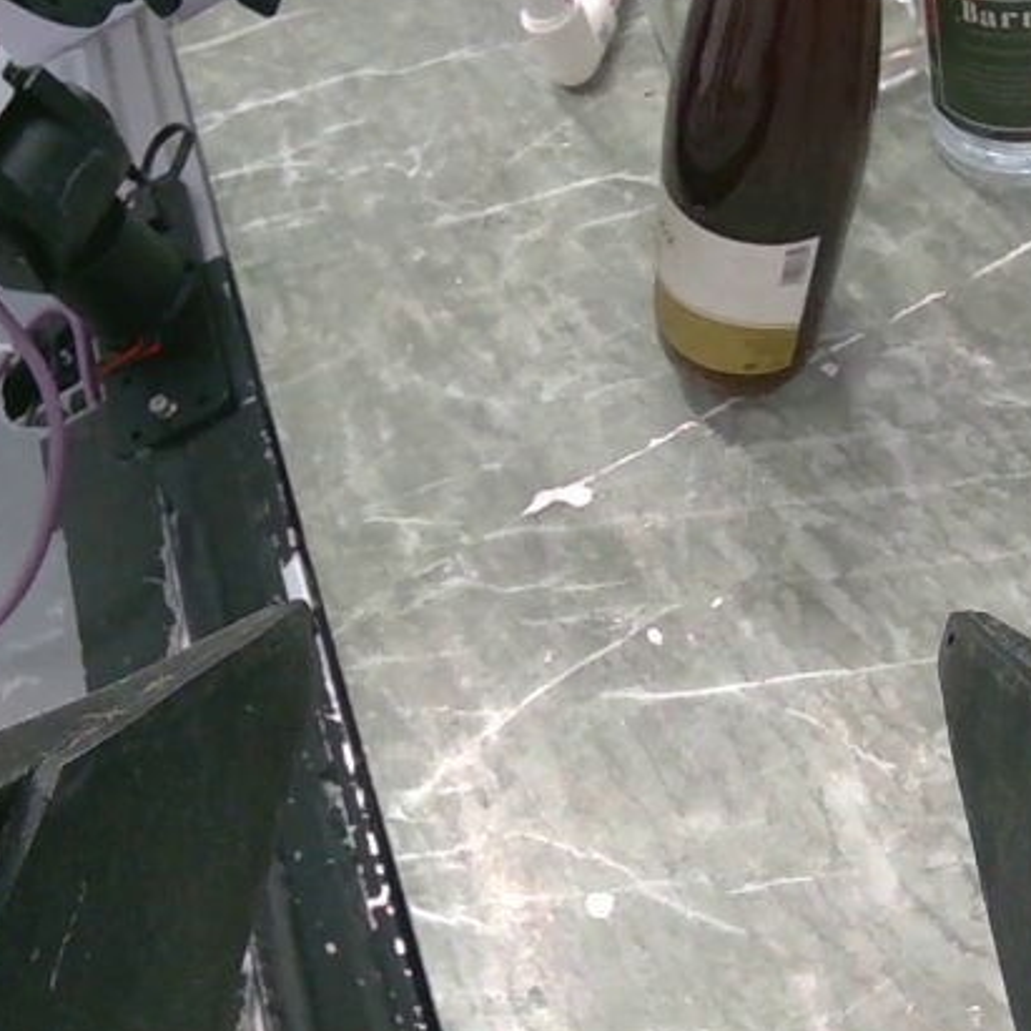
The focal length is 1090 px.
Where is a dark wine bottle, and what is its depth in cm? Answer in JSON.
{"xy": [781, 38], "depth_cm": 34.1}
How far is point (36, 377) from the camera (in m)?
0.58
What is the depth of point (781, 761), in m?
0.41
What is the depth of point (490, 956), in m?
0.41
